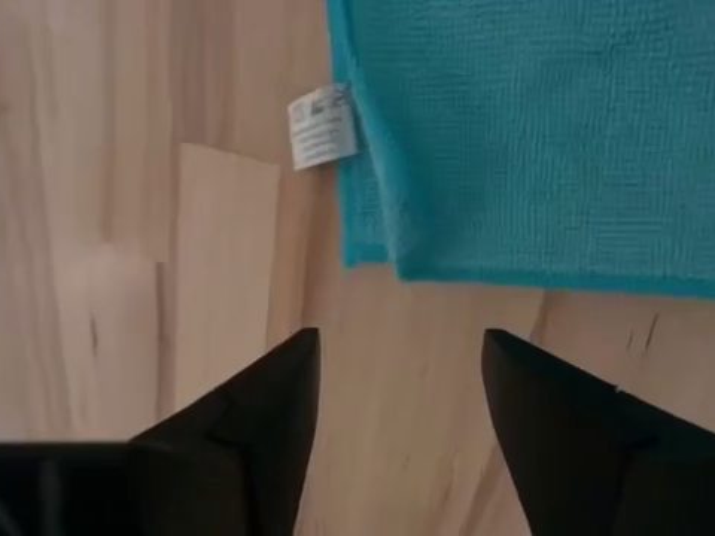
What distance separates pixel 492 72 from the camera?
122mm

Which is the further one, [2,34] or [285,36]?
[2,34]

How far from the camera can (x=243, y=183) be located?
15.9 centimetres

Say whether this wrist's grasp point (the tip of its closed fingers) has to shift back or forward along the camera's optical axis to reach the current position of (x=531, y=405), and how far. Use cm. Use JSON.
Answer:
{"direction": "back", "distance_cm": 2.8}

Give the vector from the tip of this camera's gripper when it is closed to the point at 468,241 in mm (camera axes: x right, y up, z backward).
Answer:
(20, 28, -30)

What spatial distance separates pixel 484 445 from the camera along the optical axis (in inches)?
6.34

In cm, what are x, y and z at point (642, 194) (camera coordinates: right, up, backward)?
(7.2, 1.9, -11.9)

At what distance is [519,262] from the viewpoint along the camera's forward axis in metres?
0.136

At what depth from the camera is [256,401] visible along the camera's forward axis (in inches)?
2.74

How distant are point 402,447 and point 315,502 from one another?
0.054m

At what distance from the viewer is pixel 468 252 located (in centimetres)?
14.0

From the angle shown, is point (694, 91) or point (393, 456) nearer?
point (694, 91)

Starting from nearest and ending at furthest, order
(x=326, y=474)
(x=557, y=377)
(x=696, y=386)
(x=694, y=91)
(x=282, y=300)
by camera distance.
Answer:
(x=557, y=377)
(x=694, y=91)
(x=696, y=386)
(x=282, y=300)
(x=326, y=474)

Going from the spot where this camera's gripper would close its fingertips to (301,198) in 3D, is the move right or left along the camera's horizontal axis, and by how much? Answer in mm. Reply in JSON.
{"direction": "left", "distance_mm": 30}

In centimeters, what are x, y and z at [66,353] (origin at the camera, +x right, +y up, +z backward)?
(-13.5, -4.0, -22.4)

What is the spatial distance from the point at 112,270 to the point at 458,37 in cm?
15.5

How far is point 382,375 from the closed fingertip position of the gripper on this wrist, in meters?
0.059

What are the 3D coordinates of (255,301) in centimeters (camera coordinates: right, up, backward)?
(-3.6, -1.2, -17.4)

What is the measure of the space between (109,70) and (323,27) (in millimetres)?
79

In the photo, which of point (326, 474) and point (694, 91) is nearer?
point (694, 91)

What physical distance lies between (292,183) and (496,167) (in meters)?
0.062

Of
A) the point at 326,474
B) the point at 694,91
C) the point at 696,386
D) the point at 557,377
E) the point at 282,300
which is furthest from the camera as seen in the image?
the point at 326,474

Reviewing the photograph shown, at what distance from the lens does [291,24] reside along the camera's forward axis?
136 millimetres

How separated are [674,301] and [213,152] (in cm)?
14.3

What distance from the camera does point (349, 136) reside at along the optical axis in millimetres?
141

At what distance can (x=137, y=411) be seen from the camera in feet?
0.722

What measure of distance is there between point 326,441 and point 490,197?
11.2cm
